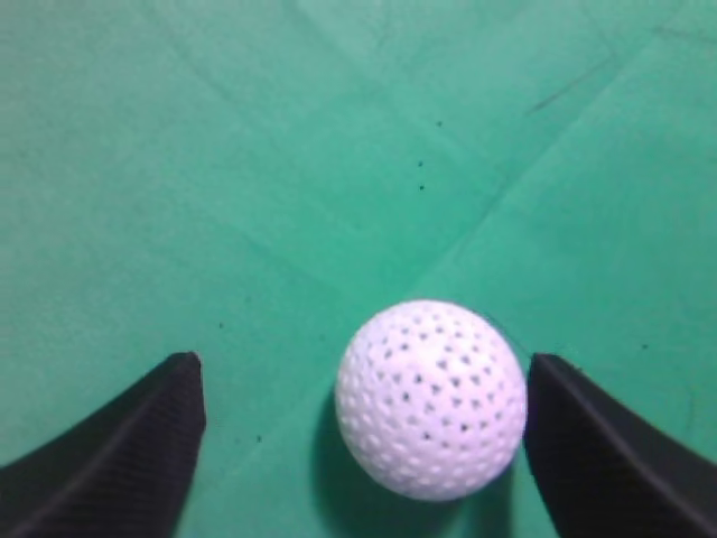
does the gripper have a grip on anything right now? no, the jaws are open
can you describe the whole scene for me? a whitish, slightly pink ball with a dimpled surface rests on a green surface with faint creases and small dark specks. two blurry dark gripper fingers come in from the bottom corners, and the ball is right by the one on the right.
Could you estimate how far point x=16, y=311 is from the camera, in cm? Approx. 12.7cm.
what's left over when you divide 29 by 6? a remainder of 5
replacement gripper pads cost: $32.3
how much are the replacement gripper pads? the replacement gripper pads cost $32.3.
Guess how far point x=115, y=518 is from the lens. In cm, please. Approx. 7.3cm.
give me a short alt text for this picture a pale dimpled ball on a green surface between two dark gripper fingers.
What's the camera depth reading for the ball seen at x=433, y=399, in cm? Approx. 10.1cm.
